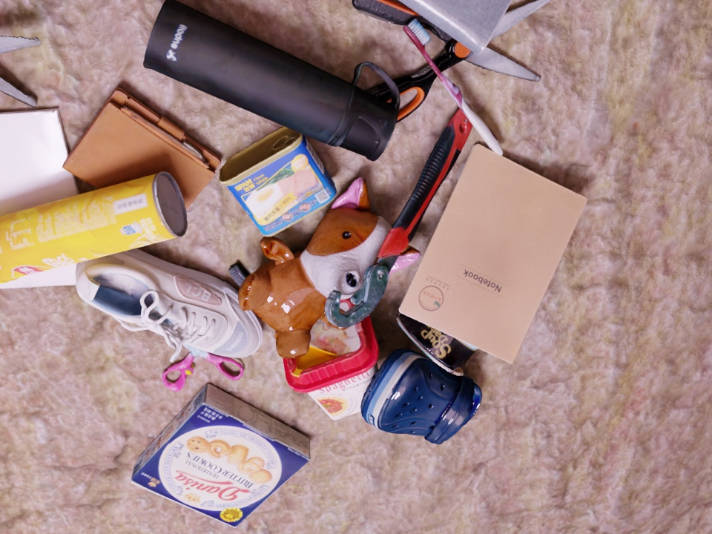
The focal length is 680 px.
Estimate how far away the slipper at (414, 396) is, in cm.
84.0
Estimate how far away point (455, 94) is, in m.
0.696
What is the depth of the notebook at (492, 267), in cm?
76.4
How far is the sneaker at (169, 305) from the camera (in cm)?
78.1
